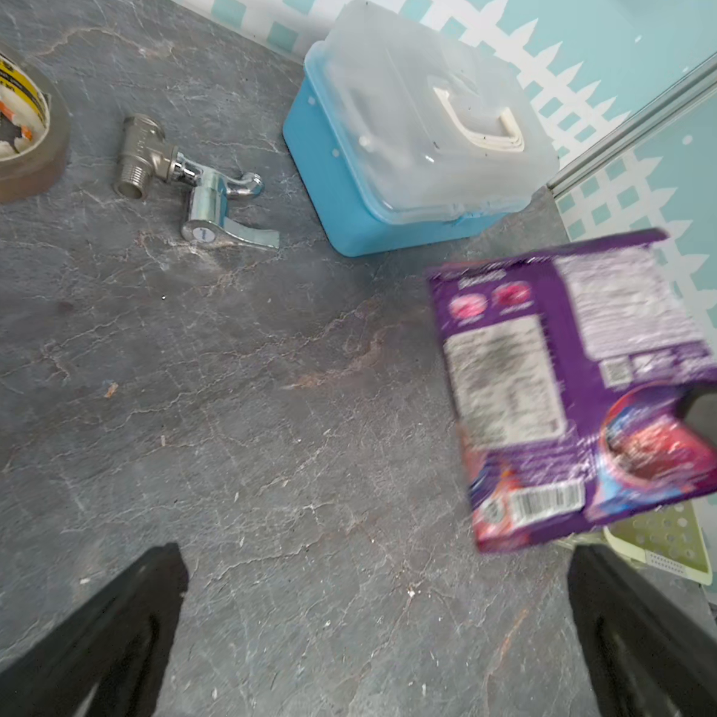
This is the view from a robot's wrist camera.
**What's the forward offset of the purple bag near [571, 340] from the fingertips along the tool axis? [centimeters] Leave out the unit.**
12.2

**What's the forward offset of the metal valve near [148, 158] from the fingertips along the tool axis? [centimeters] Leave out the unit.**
23.4

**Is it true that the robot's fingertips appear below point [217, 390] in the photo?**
yes

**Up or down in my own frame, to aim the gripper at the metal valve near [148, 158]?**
up

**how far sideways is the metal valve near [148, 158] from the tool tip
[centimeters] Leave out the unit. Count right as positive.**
-14.9

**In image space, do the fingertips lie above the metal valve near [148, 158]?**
no

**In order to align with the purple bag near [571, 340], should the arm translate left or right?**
right

